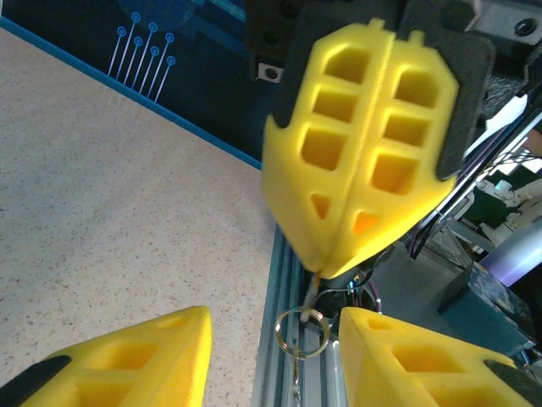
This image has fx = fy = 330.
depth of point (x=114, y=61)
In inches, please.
The depth is 27.4 inches.
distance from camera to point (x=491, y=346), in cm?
Close to 55.1 centimeters.
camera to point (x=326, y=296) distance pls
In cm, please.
Roughly 44.5 centimeters.
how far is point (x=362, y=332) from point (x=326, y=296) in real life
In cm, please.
Somewhere around 38.8 centimeters.
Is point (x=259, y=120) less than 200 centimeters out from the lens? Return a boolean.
True
